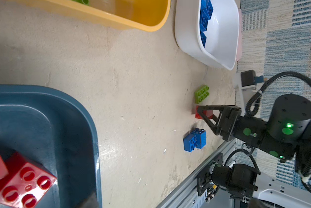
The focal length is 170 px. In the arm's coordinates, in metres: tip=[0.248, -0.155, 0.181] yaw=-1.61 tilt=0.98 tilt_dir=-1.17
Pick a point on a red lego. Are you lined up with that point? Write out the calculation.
Red lego: pixel (199, 114)
Going straight down, the gripper lands at: (73, 156)
Gap right in the image ≈ 0.324 m
Gap up in the image ≈ 0.007 m
Image right, in the arm's axes = (cos(yaw), sin(yaw)) = (cos(-1.61), sin(-1.61)) = (-0.039, -0.999)
Image up, in the arm's axes = (-sin(yaw), cos(yaw)) = (0.999, -0.039)
Move = gap right * image right + gap up * image up = 0.324 * (-0.039, -0.999) + 0.007 * (0.999, -0.039) = (-0.006, -0.324) m
New position = tip + move = (0.248, -0.155) + (-0.006, -0.324) = (0.242, -0.479) m
Length of the move = sqrt((-0.006)^2 + (-0.324)^2) = 0.324 m
Lined up (within 0.02 m)? 0.324 >= 0.02, so no
